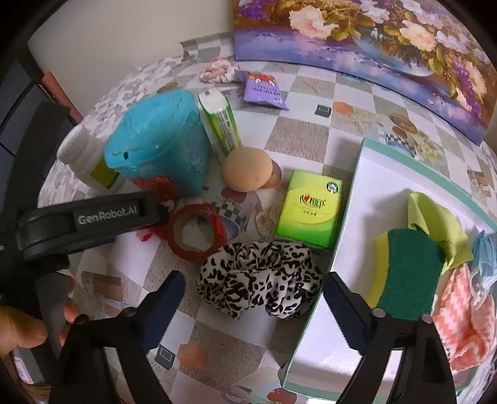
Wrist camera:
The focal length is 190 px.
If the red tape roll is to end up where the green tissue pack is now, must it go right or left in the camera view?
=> right
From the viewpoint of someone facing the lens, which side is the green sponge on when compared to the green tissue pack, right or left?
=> left
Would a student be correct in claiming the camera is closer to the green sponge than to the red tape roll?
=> yes
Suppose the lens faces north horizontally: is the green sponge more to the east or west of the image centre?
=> east
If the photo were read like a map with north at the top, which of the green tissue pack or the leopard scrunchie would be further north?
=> the green tissue pack
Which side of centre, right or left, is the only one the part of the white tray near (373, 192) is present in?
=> right
